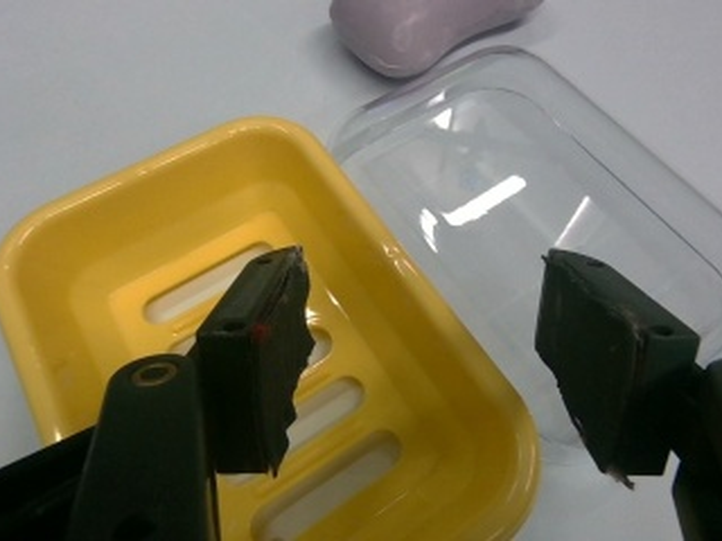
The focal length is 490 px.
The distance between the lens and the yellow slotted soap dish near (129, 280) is 0.150 m.
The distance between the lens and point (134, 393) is 0.065 m.
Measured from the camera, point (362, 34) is 0.185 m away.
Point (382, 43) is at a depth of 0.182 m.
